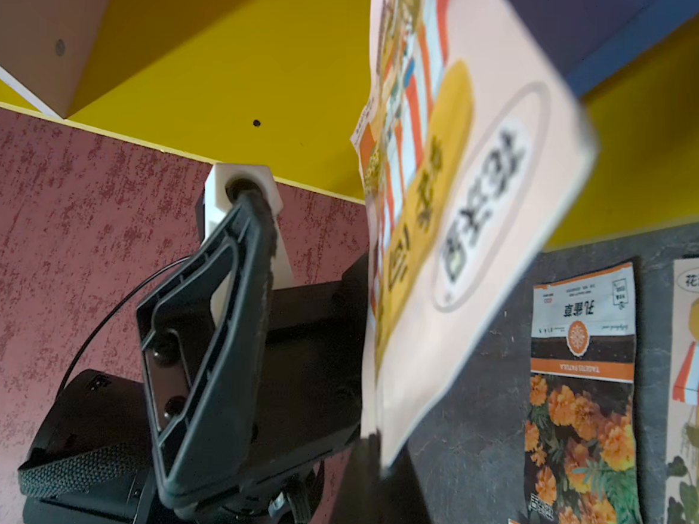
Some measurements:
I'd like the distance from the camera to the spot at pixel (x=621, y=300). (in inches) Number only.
10.1
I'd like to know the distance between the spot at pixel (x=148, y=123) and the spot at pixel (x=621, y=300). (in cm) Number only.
35.5
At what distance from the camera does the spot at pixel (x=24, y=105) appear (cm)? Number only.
28.8
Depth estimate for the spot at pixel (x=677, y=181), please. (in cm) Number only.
22.4
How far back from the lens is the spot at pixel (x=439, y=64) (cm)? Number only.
8.4
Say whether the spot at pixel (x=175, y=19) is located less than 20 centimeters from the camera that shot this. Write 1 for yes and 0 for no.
0
